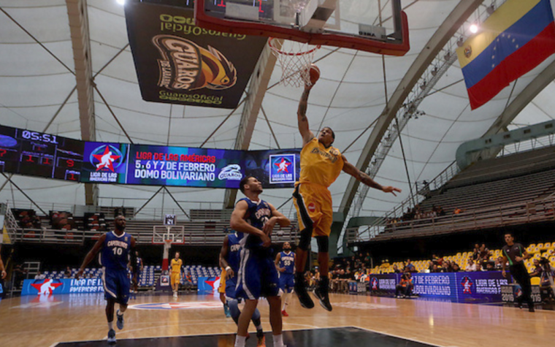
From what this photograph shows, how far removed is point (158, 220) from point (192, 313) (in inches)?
712

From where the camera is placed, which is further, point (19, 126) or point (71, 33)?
point (19, 126)

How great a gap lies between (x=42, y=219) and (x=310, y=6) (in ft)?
77.8

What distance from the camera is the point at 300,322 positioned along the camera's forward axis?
753 centimetres

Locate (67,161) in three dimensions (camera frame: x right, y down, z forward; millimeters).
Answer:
(-10635, -629, 21641)

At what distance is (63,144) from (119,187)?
243 inches

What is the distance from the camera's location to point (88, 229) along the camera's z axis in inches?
963

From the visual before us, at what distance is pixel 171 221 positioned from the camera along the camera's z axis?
20.5m

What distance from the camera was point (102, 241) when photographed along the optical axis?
612cm

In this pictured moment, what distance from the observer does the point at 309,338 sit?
18.1 ft

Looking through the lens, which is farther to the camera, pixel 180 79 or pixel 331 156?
pixel 180 79

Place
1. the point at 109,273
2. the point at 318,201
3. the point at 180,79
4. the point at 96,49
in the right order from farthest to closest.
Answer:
1. the point at 96,49
2. the point at 180,79
3. the point at 109,273
4. the point at 318,201

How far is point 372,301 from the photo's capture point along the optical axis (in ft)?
44.2

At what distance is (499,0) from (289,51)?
589 inches

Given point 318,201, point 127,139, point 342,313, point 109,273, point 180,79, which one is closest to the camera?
point 318,201

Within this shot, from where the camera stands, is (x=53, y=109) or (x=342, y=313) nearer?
(x=342, y=313)

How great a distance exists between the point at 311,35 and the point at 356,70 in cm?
1685

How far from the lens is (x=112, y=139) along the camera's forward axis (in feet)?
86.1

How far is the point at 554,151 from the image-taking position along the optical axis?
23828mm

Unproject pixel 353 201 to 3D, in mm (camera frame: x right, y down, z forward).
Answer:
(5280, 1990, 29844)

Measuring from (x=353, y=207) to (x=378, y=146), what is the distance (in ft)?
16.0

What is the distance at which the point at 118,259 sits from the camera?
20.3 ft

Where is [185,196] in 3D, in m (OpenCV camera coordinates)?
(-6.08, 1.50, 28.34)
